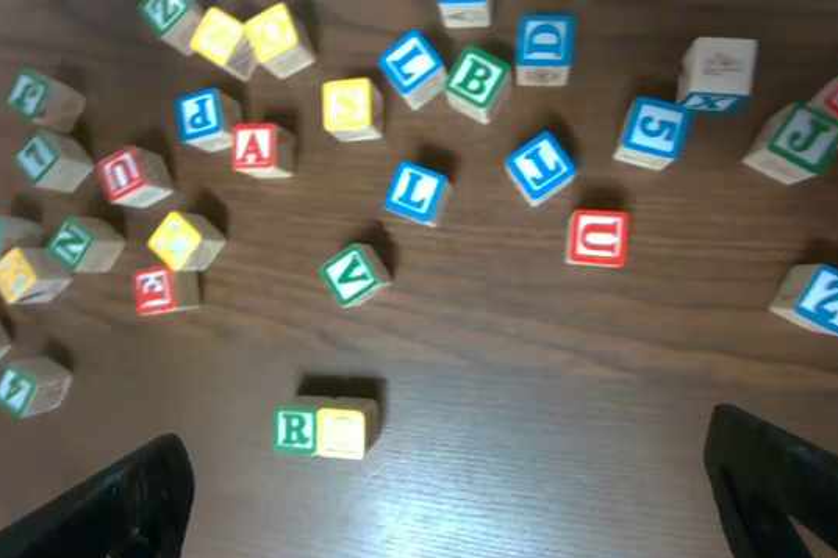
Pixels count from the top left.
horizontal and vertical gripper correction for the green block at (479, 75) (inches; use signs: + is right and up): 1, 2
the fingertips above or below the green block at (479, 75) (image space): below
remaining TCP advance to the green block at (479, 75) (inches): 10
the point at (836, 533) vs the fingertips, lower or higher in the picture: lower
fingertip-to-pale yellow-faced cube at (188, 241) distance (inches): 12
